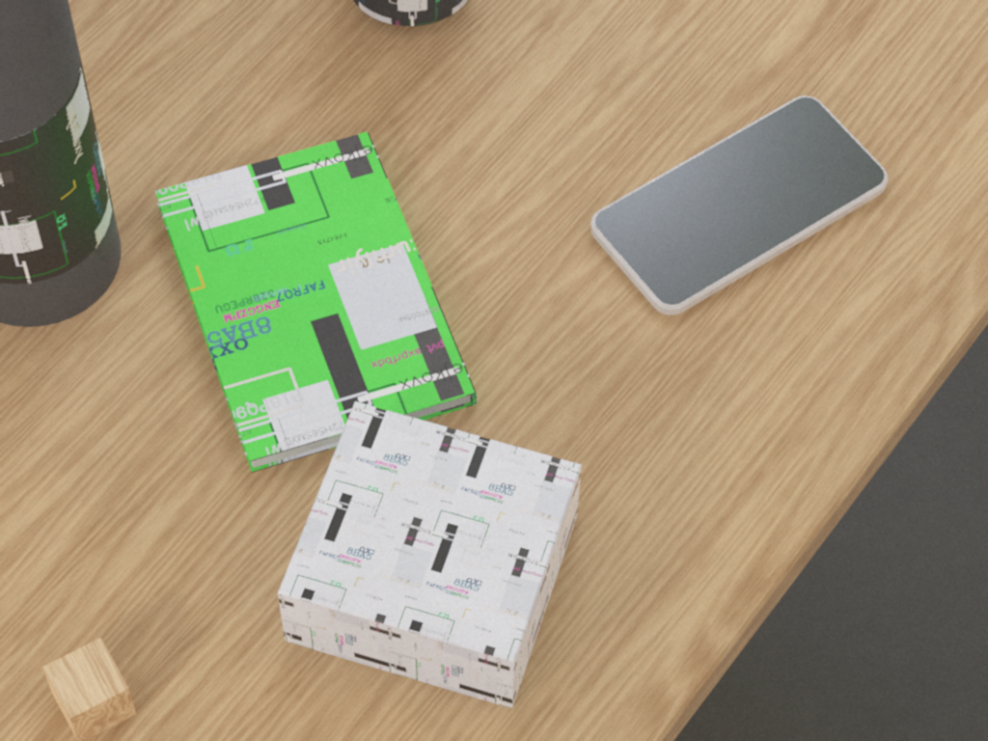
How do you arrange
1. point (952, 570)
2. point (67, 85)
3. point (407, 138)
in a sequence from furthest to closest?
point (952, 570)
point (407, 138)
point (67, 85)

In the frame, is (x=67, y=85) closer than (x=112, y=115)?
Yes

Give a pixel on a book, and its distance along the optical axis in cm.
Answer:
[312, 298], 121.3 cm

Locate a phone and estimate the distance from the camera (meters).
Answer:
(738, 205), 1.251 meters

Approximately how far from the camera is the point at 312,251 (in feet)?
4.030

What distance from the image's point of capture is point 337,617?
1.084 m

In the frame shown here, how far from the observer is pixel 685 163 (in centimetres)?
126.5

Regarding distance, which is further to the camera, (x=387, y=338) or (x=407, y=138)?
(x=407, y=138)

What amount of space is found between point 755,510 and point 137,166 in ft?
1.242

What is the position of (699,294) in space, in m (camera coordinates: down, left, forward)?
(-0.039, -0.106, 1.223)

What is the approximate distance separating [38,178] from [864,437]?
0.423 meters

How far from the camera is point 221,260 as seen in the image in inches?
48.22

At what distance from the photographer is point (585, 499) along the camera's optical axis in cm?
116.9

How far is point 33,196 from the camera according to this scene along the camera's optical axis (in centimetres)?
112.7

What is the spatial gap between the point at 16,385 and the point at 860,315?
43.0cm

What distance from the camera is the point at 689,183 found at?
1258mm

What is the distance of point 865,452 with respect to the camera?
1184mm

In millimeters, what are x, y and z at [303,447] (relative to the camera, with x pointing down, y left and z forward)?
(38, 94, 1175)

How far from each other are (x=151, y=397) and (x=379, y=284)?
12.9 centimetres
